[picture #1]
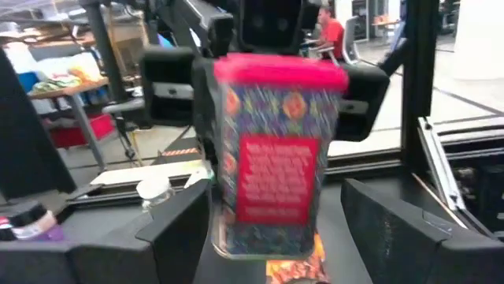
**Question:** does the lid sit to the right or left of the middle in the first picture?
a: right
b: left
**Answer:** b

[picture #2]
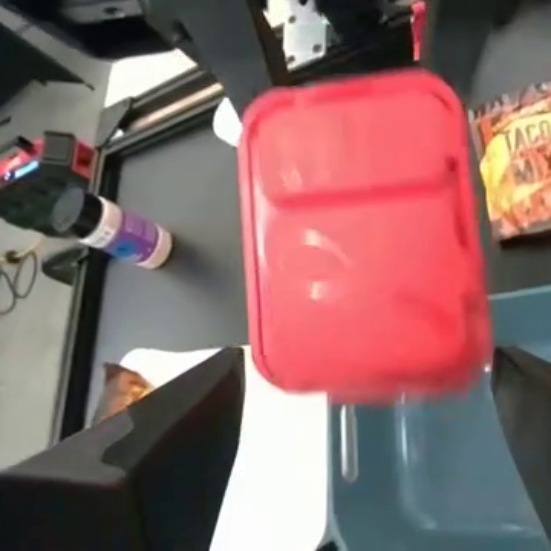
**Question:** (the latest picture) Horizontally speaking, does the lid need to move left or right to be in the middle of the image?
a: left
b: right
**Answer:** a

